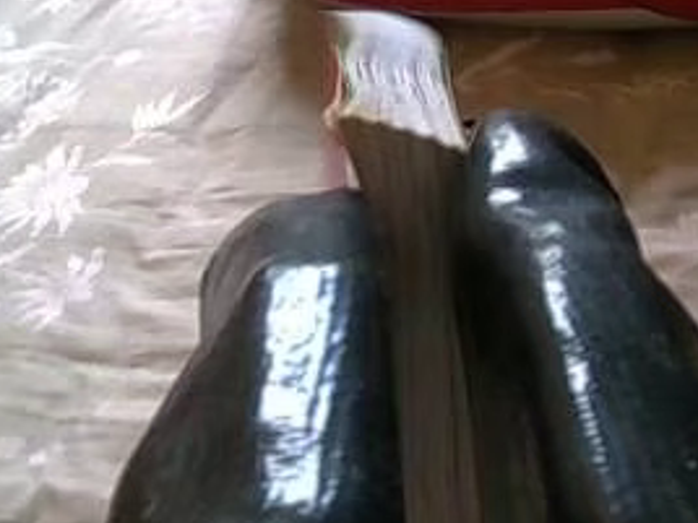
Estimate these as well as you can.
Q: The spot at (152,16) and the spot at (493,79): which of them is farther from the lens?
A: The spot at (152,16).
Q: Verify: the spot at (71,425) has smaller depth from the camera than the spot at (490,126). Answer yes or no.
A: No.
Q: nearer the camera? the spot at (509,277) or the spot at (636,183)
A: The spot at (509,277).
